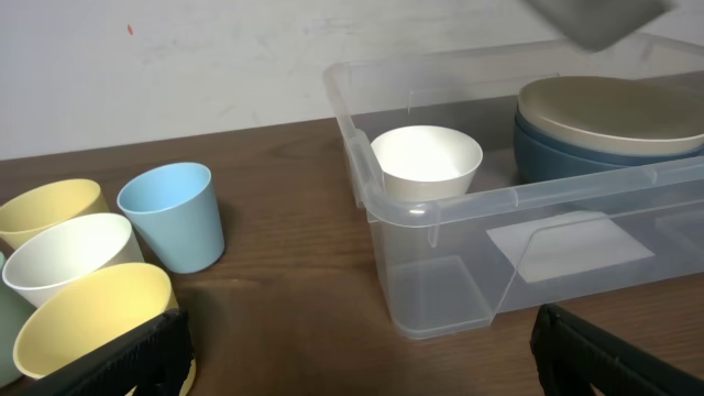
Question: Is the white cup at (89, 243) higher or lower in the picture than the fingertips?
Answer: higher

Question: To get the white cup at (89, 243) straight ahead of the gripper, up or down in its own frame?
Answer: down

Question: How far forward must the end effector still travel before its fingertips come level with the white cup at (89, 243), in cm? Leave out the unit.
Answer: 16.7

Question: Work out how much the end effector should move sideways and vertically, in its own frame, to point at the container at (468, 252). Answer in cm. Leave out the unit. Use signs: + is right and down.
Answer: (6.8, 4.9)

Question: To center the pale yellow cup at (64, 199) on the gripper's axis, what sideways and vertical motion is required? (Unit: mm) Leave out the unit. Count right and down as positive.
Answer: (-263, 70)

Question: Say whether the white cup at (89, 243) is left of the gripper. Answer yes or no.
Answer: yes

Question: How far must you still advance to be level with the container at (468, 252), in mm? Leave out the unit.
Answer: 105

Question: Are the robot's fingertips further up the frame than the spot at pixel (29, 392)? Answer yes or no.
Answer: yes

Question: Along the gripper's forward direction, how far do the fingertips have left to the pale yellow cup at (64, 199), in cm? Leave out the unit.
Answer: 21.6

